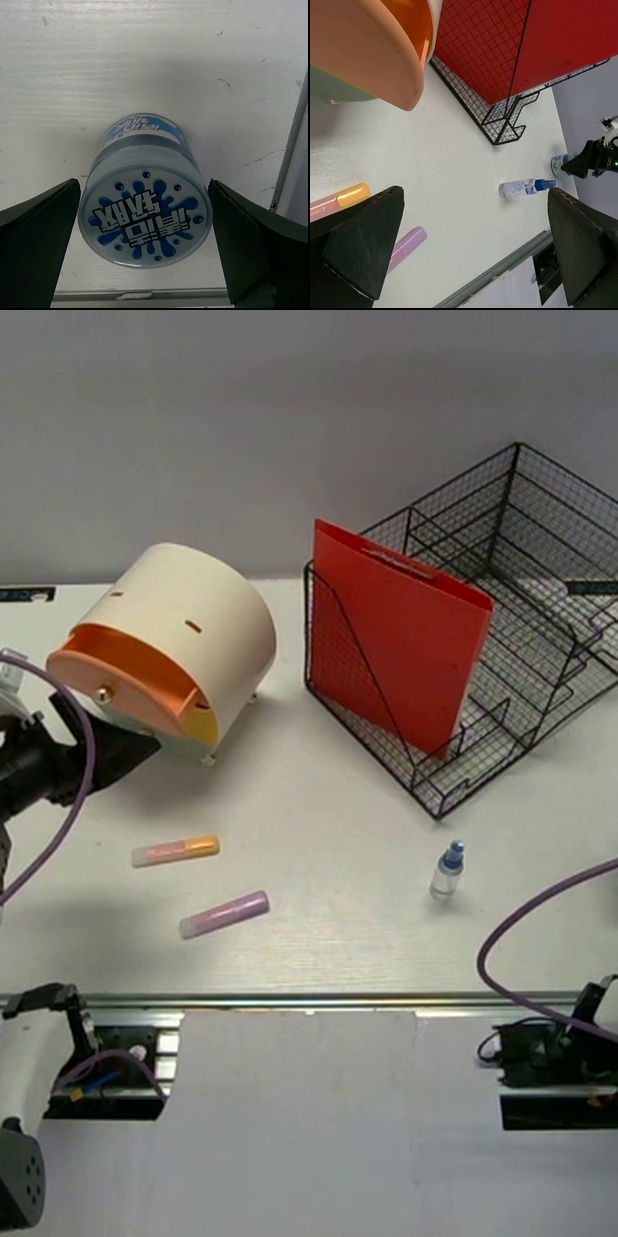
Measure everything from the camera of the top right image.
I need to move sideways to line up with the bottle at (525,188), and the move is 8.9 centimetres right.
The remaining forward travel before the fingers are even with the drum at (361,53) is 8.1 centimetres.
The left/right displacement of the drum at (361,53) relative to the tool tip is 7.5 centimetres left.
